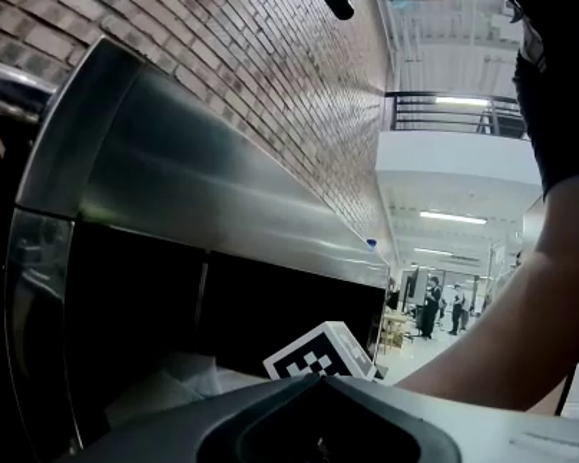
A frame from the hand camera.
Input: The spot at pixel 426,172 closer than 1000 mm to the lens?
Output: No
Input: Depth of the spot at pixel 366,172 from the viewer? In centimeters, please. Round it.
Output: Its depth is about 231 cm.
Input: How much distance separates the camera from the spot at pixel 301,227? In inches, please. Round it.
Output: 8 in or so.
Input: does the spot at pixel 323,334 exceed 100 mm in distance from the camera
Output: Yes
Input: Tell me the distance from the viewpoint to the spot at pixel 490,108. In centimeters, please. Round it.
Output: Close to 221 cm.
